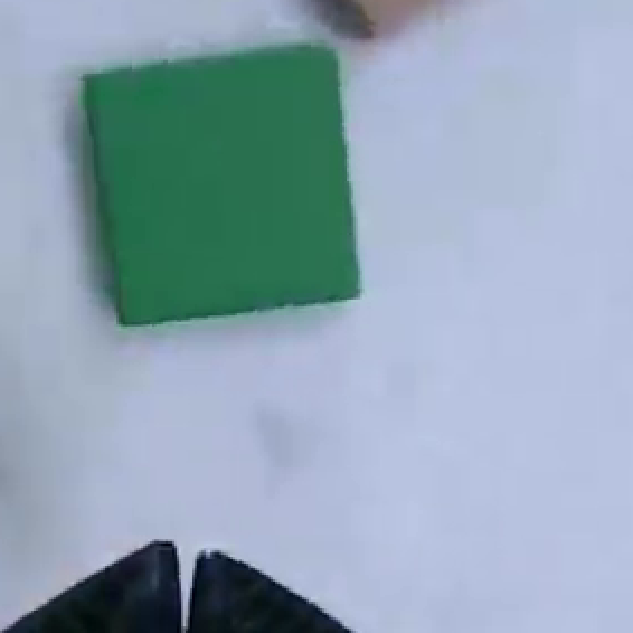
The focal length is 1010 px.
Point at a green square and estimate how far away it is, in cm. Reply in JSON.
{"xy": [224, 184], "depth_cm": 14.3}
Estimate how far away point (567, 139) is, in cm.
15.5
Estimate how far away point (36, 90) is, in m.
0.150
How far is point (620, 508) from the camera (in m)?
0.166
